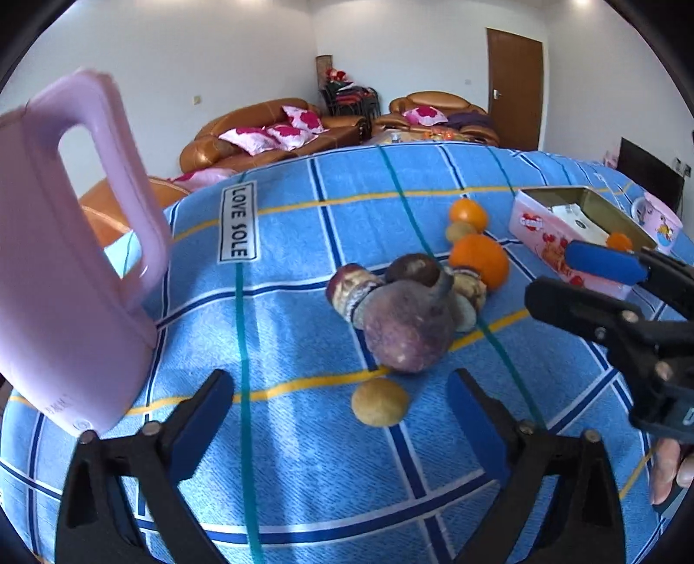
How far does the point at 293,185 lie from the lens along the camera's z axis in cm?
23.7

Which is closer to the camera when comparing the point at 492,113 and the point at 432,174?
the point at 432,174

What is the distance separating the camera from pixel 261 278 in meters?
0.194

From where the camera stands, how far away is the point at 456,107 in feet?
8.447

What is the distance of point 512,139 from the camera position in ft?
9.222

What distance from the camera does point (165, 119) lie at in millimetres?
1467

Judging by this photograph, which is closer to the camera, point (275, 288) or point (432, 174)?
point (275, 288)

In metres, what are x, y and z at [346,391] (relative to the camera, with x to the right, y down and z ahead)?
(0.004, 0.050, 0.134)

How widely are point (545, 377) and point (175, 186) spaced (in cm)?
102.7

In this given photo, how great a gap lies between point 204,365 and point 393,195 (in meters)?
0.218

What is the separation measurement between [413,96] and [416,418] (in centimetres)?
398.5

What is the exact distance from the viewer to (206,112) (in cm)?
179.5

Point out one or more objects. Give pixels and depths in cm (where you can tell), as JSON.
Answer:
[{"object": "small yellow fruit", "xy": [380, 401], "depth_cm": 11.4}, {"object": "pink cup", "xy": [659, 221]}, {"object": "tall pink kettle", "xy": [65, 260]}, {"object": "big purple-brown fruit", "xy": [406, 330], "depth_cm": 11.9}]

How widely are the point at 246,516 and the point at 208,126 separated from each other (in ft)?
8.541

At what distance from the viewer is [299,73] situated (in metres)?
2.654

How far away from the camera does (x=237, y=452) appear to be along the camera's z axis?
4.35 inches

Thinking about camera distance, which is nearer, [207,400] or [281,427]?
[207,400]

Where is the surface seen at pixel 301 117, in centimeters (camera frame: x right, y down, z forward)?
(-39.8, -191.5, 234.4)
